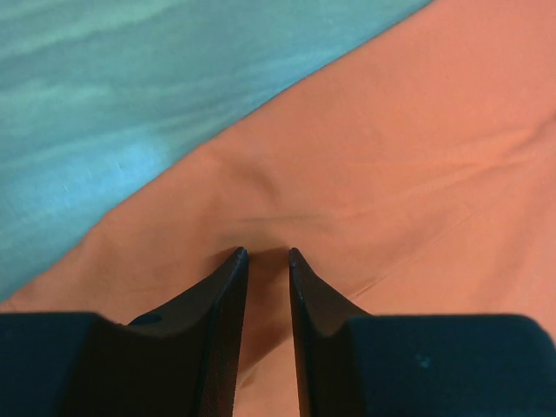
In this image, the depth of the spot at pixel (211,146) is roughly 5.5 in.
From where the picture was taken, the spot at pixel (188,71) is about 5.3 in away.
The spot at pixel (110,29) lies at a distance from the spot at pixel (211,146) of about 2.2 in.
Measured in 3D, the distance from the spot at pixel (137,189) to the spot at pixel (188,71) is 2.0 in.
Looking through the camera, the spot at pixel (137,189) is about 5.4 in away.
The z-distance from the camera to the spot at pixel (81,106) is 5.1 in.
Of the spot at pixel (110,29) and the spot at pixel (396,283), the one farther from the camera is the spot at pixel (396,283).
The distance from the camera to the spot at pixel (420,281) is 6.9 in.
